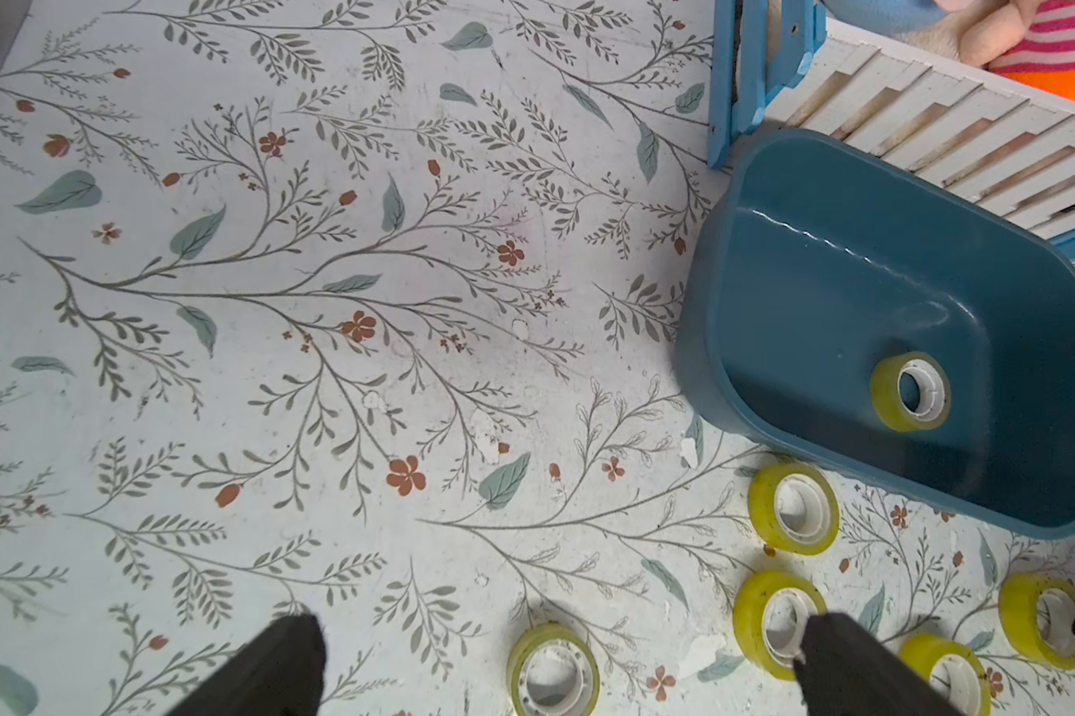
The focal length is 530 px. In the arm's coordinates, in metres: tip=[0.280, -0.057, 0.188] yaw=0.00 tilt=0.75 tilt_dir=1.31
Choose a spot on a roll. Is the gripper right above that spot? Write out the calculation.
Roll: pixel (551, 680)
Where the gripper would land: (493, 541)
Error right in the image: about 0.031 m
Error up in the image: about -0.062 m
Image right, in the arm's axes = (cos(yaw), sin(yaw)) = (cos(0.00), sin(0.00)) = (1.000, 0.000)
Image up, in the arm's axes = (-sin(yaw), cos(yaw)) = (0.000, 1.000)
Move = error right * image right + error up * image up = 0.031 * (1.000, 0.000) + (-0.062) * (0.000, 1.000) = (0.031, -0.062) m
Goal = tip + move = (0.280, -0.057) + (0.031, -0.062) = (0.311, -0.119) m
Length of the move = sqrt(0.031^2 + (-0.062)^2) = 0.069 m
Lined up (within 0.02 m)? 0.069 >= 0.02, so no
